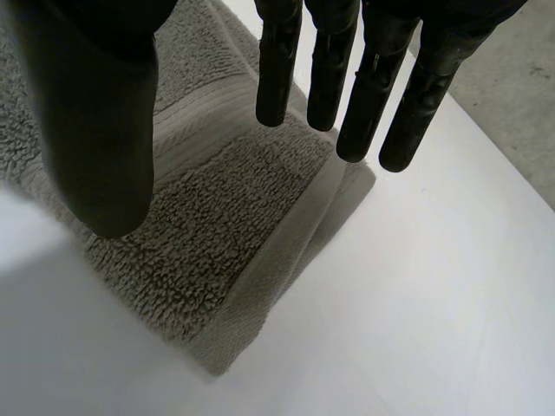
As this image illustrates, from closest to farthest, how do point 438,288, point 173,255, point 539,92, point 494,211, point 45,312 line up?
point 45,312, point 173,255, point 438,288, point 494,211, point 539,92

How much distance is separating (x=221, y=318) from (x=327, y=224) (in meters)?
0.097

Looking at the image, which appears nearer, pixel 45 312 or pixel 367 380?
pixel 45 312

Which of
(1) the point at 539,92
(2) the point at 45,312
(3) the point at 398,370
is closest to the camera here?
(2) the point at 45,312

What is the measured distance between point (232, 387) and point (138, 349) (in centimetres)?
4.2

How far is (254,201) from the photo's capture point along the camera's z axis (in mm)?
193

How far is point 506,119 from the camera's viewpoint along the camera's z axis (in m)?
0.552

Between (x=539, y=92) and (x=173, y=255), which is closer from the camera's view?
(x=173, y=255)

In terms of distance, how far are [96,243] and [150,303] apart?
0.033m

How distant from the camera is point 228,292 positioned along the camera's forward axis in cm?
15.8

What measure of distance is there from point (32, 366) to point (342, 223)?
175 mm

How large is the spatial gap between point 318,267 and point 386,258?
0.211 ft

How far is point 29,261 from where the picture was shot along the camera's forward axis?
126mm

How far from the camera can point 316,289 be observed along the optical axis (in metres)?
0.189

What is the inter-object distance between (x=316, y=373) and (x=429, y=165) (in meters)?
0.271

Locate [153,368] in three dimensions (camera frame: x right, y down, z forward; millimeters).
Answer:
(-46, 63, 130)

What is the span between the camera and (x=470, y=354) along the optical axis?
23.6cm

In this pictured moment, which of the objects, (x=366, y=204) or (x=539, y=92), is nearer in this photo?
(x=366, y=204)

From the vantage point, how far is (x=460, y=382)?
0.217m

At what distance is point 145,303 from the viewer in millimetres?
138

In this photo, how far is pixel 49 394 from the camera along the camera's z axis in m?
0.112

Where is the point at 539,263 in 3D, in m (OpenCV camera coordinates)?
(0.312, 0.068, 0.398)

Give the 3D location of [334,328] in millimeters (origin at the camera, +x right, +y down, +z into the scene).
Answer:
(32, 66, 183)
